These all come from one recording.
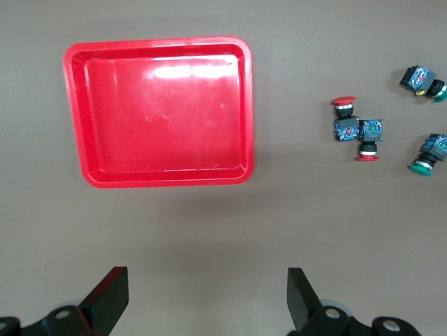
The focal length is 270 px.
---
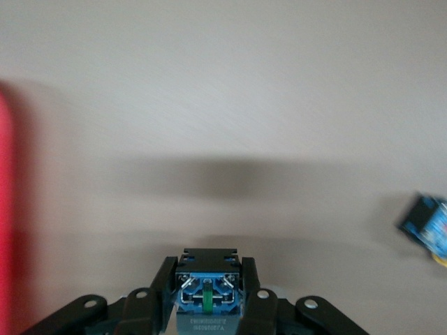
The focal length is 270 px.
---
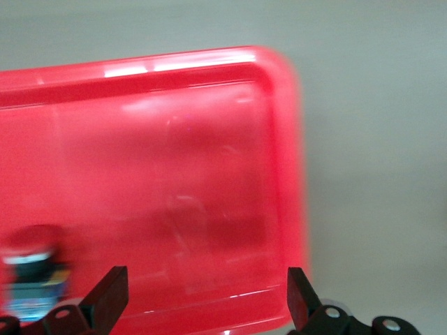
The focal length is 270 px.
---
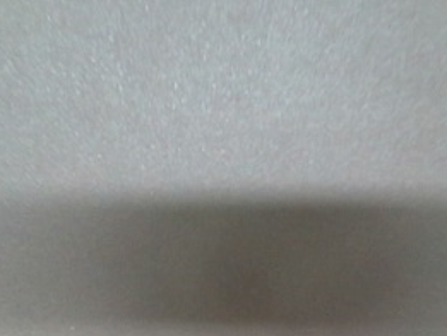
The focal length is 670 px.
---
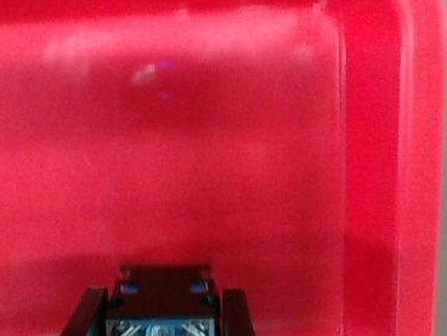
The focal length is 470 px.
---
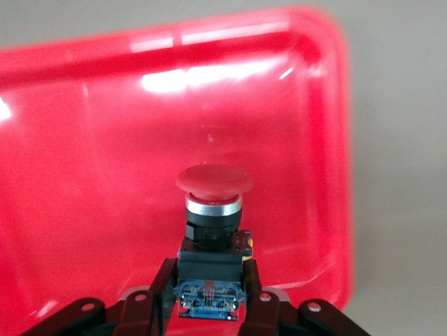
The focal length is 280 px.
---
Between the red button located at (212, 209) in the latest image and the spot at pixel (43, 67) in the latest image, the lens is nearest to the red button located at (212, 209) in the latest image.
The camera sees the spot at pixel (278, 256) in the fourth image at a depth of 15 cm.
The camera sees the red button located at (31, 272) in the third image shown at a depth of 23 cm.
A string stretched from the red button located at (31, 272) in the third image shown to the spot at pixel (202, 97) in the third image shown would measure 21 cm.
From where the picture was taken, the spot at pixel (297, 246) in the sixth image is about 26 cm away.
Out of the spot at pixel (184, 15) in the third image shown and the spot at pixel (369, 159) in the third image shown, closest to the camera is the spot at pixel (184, 15) in the third image shown.
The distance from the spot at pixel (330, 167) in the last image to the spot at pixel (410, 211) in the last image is 10 cm.
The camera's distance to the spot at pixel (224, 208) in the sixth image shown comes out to 14 cm.
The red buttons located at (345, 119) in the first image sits 49 cm from the camera.
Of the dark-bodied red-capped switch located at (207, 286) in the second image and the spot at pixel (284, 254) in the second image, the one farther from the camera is the spot at pixel (284, 254) in the second image.
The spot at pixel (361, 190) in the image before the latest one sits 18 cm from the camera.
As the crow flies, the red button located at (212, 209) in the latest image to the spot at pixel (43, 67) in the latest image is 17 cm.
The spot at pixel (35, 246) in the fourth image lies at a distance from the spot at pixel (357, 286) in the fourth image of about 7 cm.
